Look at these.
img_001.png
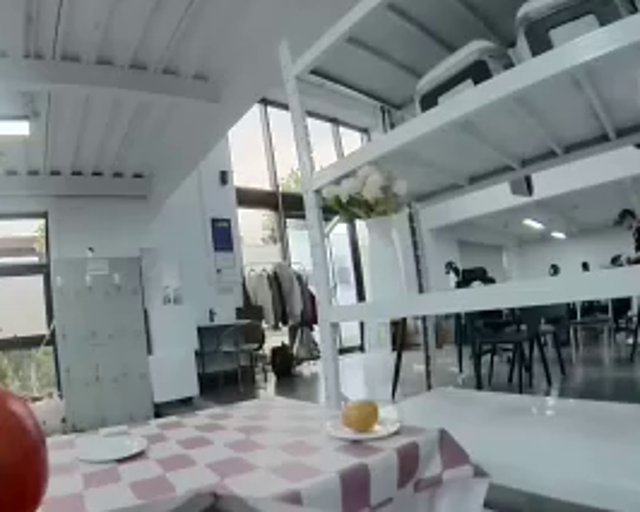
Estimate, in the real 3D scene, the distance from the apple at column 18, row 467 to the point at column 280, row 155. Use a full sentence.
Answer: The apple at column 18, row 467 and the point at column 280, row 155 sit about 6.17 metres from each other.
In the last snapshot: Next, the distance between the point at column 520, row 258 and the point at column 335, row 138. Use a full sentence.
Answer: The straight-line distance between the point at column 520, row 258 and the point at column 335, row 138 is 3.85 metres.
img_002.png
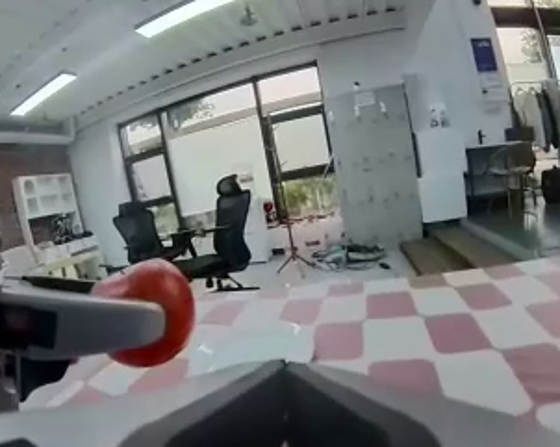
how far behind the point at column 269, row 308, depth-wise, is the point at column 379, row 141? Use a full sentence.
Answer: The distance from the camera to the point at column 379, row 141 minus the distance to the point at column 269, row 308 comes out to 2.46 metres.
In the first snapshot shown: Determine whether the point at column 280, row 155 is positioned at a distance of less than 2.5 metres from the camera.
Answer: Nope.
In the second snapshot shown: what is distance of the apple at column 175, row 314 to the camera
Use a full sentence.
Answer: The apple at column 175, row 314 appears at a camera distance of 0.17 metres.
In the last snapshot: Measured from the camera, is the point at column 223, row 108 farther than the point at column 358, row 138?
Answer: Yep.
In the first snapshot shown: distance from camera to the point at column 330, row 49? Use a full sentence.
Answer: The depth of the point at column 330, row 49 is 1.17 metres.
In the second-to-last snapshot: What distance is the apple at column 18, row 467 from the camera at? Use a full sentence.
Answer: The apple at column 18, row 467 lies at roughly 0.10 metres from the camera.
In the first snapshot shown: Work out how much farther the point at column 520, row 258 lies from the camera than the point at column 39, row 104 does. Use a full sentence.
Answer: The difference in camera distance, the point at column 520, row 258 minus the point at column 39, row 104, is 3.94 metres.
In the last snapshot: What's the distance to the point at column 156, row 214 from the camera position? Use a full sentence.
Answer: The point at column 156, row 214 sits 4.48 metres from the camera.
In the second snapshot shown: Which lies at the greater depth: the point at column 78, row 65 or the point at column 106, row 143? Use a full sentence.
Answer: Measured from the camera, the farther of the point at column 78, row 65 and the point at column 106, row 143 is the point at column 106, row 143.
